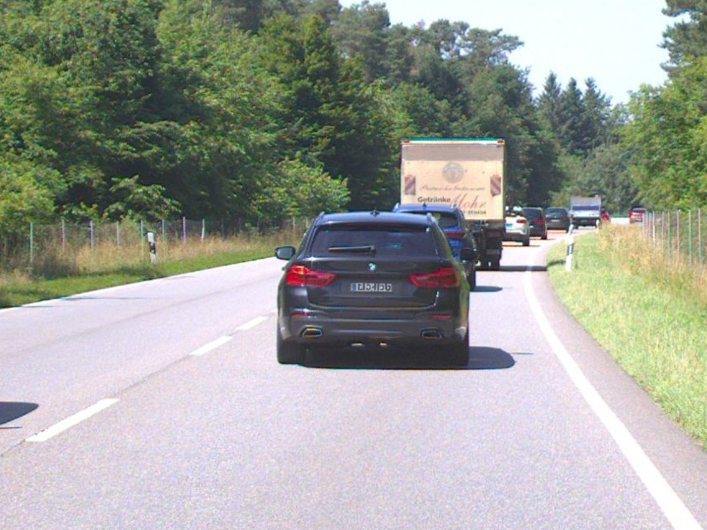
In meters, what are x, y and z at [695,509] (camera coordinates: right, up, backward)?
(1.74, -1.23, -14.39)

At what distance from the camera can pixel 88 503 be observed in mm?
14522

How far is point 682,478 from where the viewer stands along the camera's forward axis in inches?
631

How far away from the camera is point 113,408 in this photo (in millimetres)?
21056

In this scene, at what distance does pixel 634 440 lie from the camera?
18713 mm

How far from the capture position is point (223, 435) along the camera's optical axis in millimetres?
18817

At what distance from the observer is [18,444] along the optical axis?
18.0 metres

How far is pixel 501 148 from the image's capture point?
68.9m

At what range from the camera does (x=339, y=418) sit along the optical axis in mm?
20362

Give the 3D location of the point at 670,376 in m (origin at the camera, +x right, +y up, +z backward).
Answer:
(2.72, -0.95, -24.36)

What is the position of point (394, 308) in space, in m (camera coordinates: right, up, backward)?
(0.37, -0.40, -25.89)

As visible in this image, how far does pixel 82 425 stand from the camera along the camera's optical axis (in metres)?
19.4
